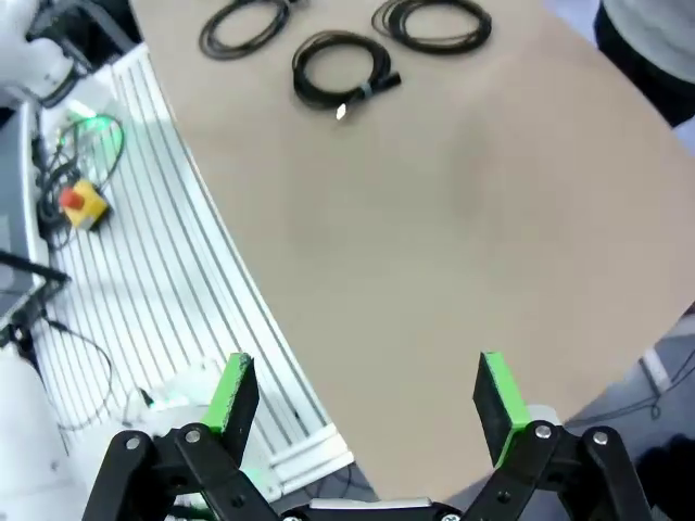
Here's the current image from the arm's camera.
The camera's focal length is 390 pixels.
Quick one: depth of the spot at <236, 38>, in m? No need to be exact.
0.54 m.
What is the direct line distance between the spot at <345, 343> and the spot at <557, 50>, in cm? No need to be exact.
Around 50 cm.
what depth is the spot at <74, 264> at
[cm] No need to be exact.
Close to 67 cm.
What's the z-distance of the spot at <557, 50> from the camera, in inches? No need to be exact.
Roughly 18 in.
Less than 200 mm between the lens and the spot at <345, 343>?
No
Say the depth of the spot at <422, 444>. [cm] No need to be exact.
I'd say 37 cm.
